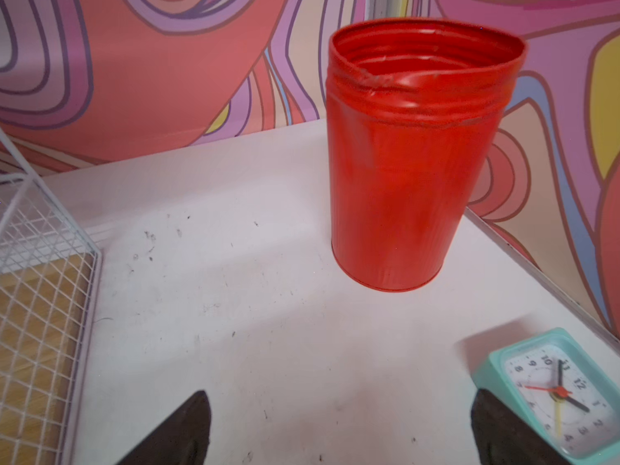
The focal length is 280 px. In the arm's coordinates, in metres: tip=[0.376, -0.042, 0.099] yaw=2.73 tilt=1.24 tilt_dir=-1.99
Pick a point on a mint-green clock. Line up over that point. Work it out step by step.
Mint-green clock: at (566, 399)
Spot straight below the gripper: (336, 458)
Error right in the image ≈ 0.126 m
Error up in the image ≈ 0.022 m
Image right, in the arm's axes = (cos(yaw), sin(yaw)) = (cos(2.73), sin(2.73)) = (-0.916, 0.400)
Image up, in the arm's axes = (-sin(yaw), cos(yaw)) = (-0.400, -0.916)
Move = error right × image right + error up × image up = 0.126 × (-0.916, 0.400) + 0.022 × (-0.400, -0.916) = (-0.124, 0.030) m
Goal = tip + move = (0.376, -0.042) + (-0.124, 0.030) = (0.252, -0.012) m
Length of the move = √((-0.124)² + 0.030²) = 0.128 m
Lined up already (within 0.02 m)? 0.128 ≥ 0.02, so no
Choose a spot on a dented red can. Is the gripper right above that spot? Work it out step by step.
Dented red can: at (411, 164)
Spot straight below the gripper: (336, 458)
Error right in the image ≈ 0.037 m
Error up in the image ≈ 0.107 m
Image right, in the arm's axes = (cos(yaw), sin(yaw)) = (cos(2.73), sin(2.73)) = (-0.916, 0.400)
Image up, in the arm's axes = (-sin(yaw), cos(yaw)) = (-0.400, -0.916)
Move = error right × image right + error up × image up = 0.037 × (-0.916, 0.400) + 0.107 × (-0.400, -0.916) = (-0.077, -0.083) m
Goal = tip + move = (0.376, -0.042) + (-0.077, -0.083) = (0.299, -0.125) m
Length of the move = √((-0.077)² + (-0.083)²) = 0.113 m
Lined up (within 0.02 m)? 0.113 ≥ 0.02, so no
